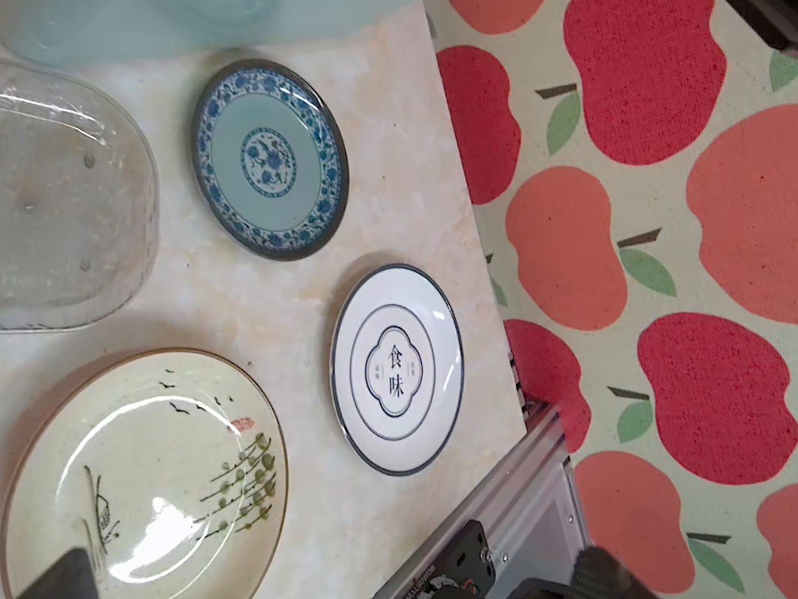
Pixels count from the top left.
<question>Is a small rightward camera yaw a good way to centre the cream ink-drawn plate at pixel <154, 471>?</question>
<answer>No.</answer>
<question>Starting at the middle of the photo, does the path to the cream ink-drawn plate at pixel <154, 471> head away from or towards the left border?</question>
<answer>Towards.</answer>
